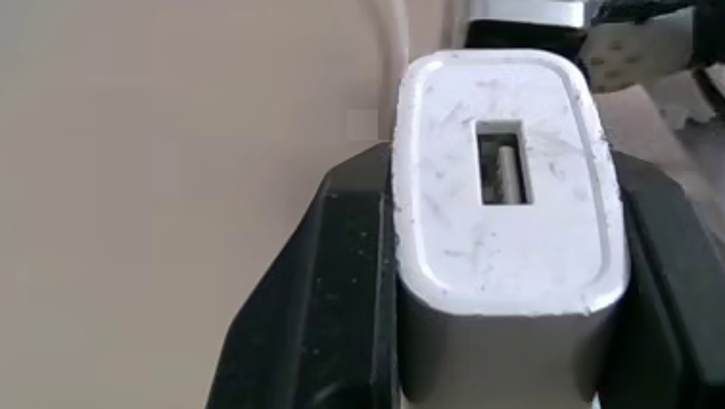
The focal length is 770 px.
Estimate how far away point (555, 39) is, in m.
0.335
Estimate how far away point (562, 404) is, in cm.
7.7
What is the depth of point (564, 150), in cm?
8.1
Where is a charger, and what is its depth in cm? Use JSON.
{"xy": [509, 283], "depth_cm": 7.0}
